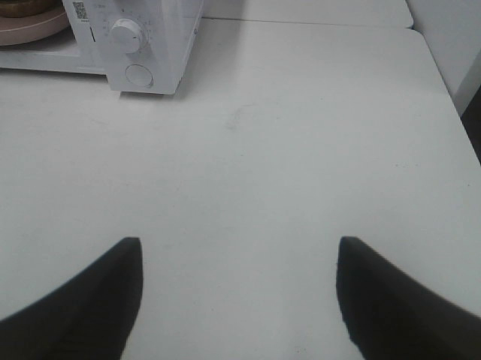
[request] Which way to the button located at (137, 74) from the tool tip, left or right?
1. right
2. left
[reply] 2
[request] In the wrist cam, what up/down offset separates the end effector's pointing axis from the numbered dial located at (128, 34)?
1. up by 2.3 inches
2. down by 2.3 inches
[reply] 1
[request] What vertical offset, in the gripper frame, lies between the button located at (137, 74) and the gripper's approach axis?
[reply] up by 0.3 inches
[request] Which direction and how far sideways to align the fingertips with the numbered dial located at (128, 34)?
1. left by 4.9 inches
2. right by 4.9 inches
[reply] 1
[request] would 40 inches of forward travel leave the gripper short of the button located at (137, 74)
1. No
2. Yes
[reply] 1
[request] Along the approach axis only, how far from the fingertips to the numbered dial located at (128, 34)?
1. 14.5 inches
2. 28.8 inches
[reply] 1
